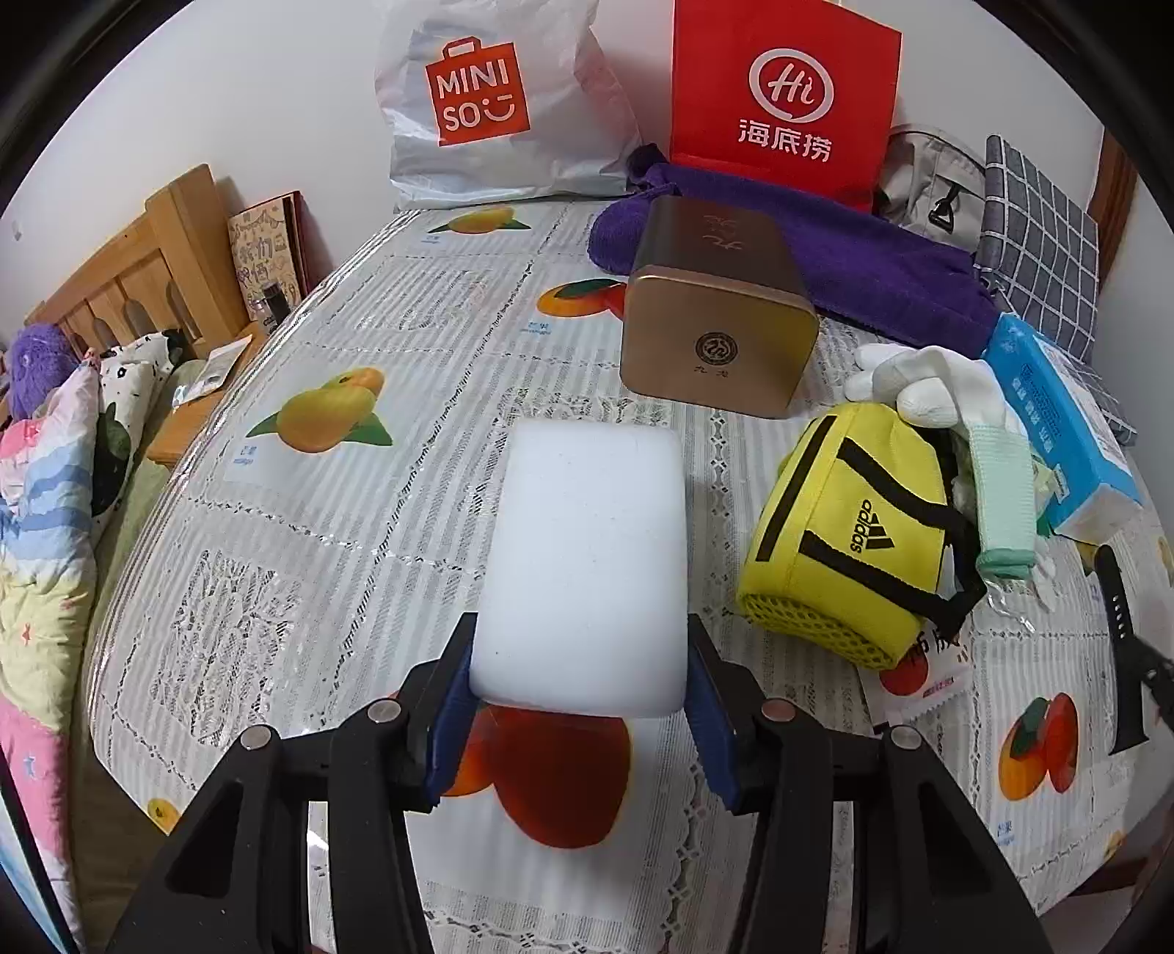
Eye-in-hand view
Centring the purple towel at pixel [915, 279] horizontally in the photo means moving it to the left.
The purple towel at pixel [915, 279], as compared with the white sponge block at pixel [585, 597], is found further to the right in the image.
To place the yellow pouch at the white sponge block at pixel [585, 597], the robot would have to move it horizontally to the left in the image.
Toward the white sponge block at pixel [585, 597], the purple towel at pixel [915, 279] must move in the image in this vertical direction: down.
